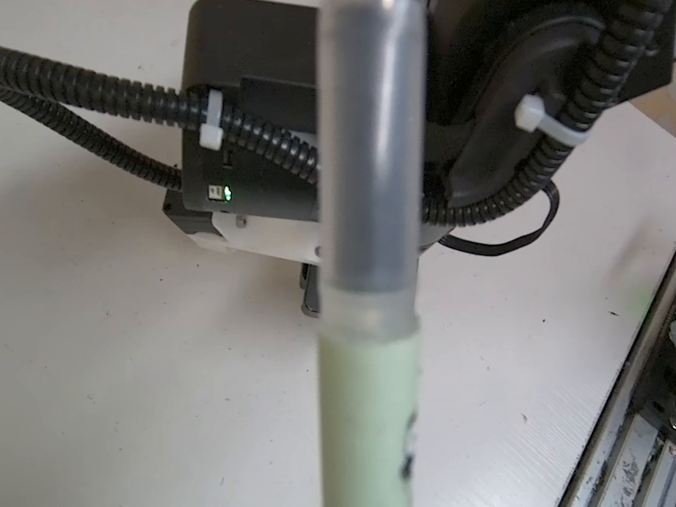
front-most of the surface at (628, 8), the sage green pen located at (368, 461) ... the sage green pen located at (368, 461)
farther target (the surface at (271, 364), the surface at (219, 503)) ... the surface at (271, 364)
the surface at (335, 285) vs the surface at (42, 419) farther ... the surface at (42, 419)
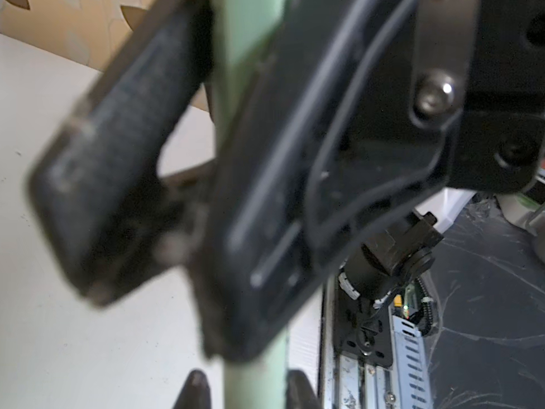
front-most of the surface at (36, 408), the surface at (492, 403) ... the surface at (36, 408)
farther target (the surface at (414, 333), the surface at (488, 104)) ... the surface at (414, 333)
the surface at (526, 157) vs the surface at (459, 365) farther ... the surface at (459, 365)
